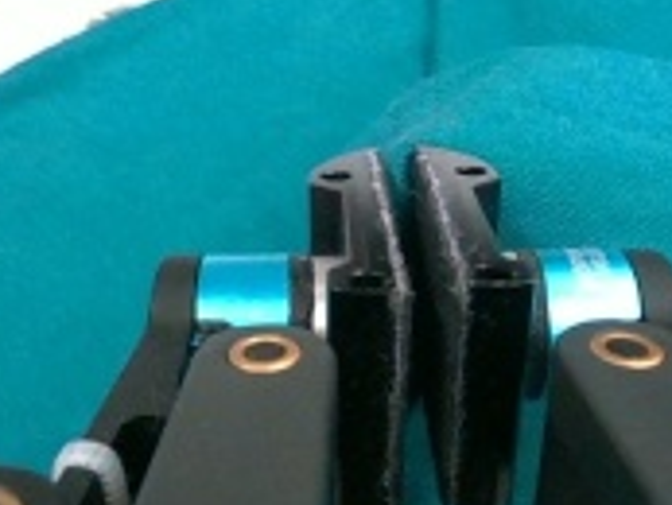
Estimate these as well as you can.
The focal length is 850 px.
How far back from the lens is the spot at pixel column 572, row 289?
92mm.
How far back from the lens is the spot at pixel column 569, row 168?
156mm.
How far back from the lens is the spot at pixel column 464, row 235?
97mm.
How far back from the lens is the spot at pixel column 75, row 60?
241mm.
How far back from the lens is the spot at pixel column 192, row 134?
216mm.
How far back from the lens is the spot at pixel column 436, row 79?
198mm.
